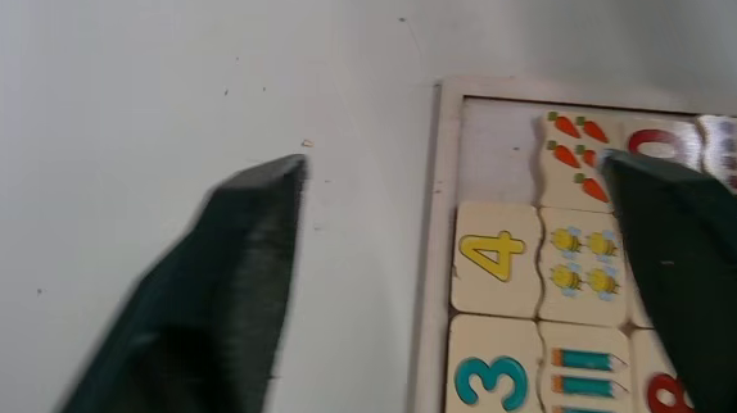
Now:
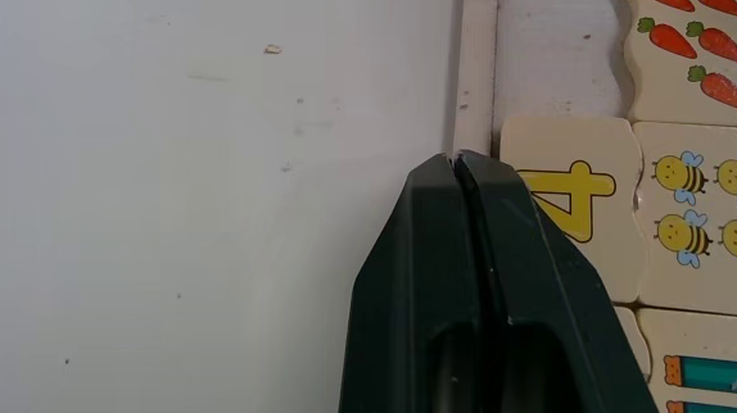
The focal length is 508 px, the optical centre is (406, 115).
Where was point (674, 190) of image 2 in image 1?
[562, 250]
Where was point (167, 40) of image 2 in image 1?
[230, 130]
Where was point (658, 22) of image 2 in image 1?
[558, 144]
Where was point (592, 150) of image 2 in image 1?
[512, 224]
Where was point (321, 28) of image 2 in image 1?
[342, 131]
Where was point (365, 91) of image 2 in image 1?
[372, 177]
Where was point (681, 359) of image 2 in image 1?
[561, 351]
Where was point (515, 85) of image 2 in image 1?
[470, 178]
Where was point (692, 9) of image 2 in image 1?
[579, 137]
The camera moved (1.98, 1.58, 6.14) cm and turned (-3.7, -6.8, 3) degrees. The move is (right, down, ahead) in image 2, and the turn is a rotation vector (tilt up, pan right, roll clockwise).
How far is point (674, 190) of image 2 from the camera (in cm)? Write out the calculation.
In image 1: (562, 250)
Lens distortion: small
Without the rotation = (562, 250) rotated by (3.7, 6.8, -3) degrees = (634, 211)
Shift in x = 634 - 674 = -40 px
Pixels from centre = 634 - 406 = 228 px
Depth = (focal length * move right - pixels from centre * move ahead) / shift = (508 * 1.98 - 228 * 6.14) / (-40) = (1005.84 - 1399.92) / (-40) = -394.08 / (-40) = 9.9 cm
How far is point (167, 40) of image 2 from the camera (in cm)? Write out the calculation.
In image 1: (230, 130)
Lens distortion: small
Without the rotation = (230, 130) rotated by (3.7, 6.8, -3) degrees = (295, 105)
Shift in x = 295 - 167 = 128 px
Pixels from centre = 295 - 406 = -111 px
Depth = (focal length * move right - pixels from centre * move ahead) / shift = (508 * 1.98 - (-111) * 6.14) / 128 = (1005.84 - (-681.54)) / 128 = 1687.38 / 128 = 13.2 cm
